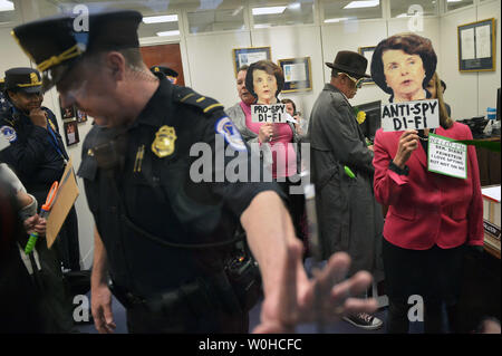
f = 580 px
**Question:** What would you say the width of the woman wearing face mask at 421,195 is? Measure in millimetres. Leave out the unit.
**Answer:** 508

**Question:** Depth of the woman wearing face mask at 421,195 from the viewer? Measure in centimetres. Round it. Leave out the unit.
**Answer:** 284

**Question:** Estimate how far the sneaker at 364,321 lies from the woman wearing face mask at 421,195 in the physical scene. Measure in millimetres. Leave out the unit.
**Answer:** 669

